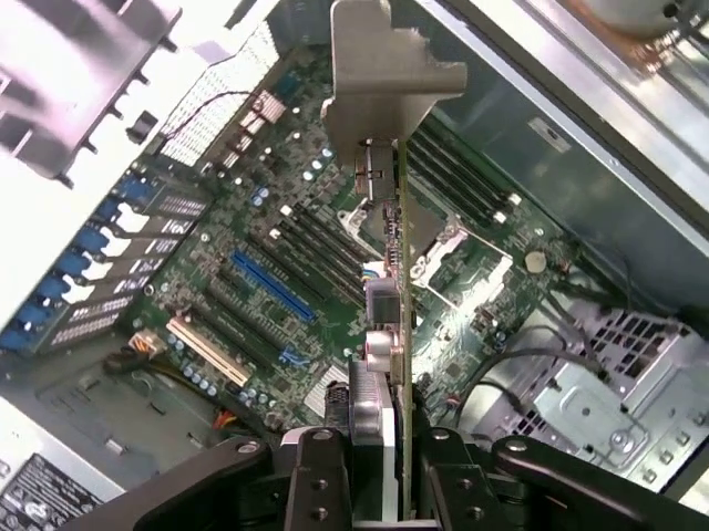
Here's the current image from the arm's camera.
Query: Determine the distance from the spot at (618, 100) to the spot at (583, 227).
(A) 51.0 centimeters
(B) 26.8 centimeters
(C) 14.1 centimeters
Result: (C)
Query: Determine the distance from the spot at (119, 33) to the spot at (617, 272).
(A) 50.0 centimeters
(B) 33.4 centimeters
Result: (A)
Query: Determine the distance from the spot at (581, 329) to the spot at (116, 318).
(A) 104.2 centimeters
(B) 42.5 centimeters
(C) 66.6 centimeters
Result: (B)
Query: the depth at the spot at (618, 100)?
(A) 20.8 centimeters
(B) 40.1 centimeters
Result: (B)
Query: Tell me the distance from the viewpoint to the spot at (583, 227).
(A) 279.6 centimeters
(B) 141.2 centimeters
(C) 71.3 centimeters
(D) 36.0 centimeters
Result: (D)
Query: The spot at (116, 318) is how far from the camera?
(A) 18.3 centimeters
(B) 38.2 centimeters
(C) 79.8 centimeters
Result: (B)
